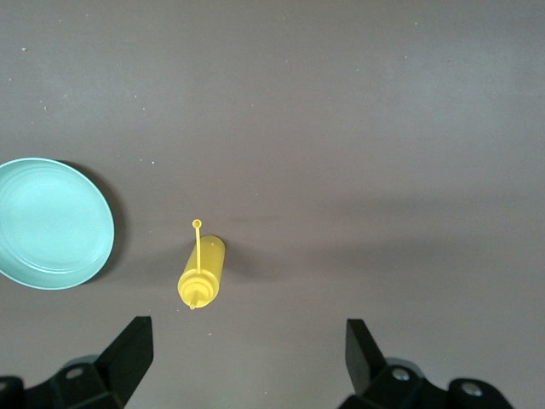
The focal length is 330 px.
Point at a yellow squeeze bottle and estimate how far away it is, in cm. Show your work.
Location: (201, 276)
Edges: (187, 262), (221, 271)
Apparent span = √((221 − 187)² + (271 − 262)²) = 35 px
Real span ≈ 4.3 cm
Depth = focal length × real span ÷ apparent span = 330 × 4.3 ÷ 35 = 40.5 cm
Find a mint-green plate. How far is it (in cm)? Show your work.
Location: (55, 215)
Edges: (57, 162), (57, 289)
Apparent span = 289 − 162 = 127 px
Real span ≈ 19.2 cm
Depth = focal length × real span ÷ apparent span = 330 × 19.2 ÷ 127 = 49.9 cm
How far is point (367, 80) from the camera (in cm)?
47.5
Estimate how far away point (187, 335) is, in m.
0.549
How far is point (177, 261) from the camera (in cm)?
52.0
